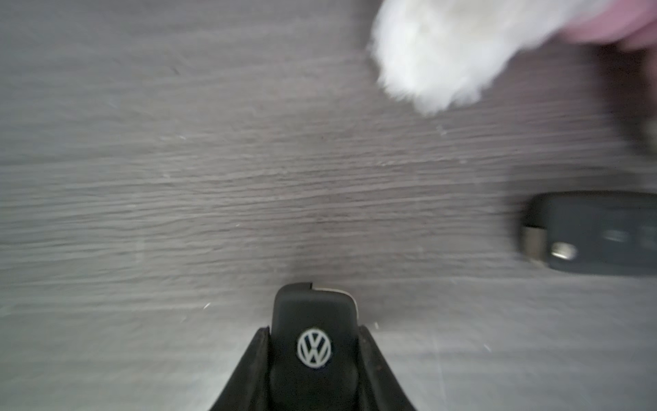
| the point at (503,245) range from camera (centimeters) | 11.6 |
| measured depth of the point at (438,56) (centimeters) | 10.3 |
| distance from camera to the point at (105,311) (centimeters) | 12.8 |
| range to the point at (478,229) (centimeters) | 11.7 |
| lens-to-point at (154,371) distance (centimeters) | 12.4 |
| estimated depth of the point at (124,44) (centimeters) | 13.6 |
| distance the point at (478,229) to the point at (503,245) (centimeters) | 1.4 |
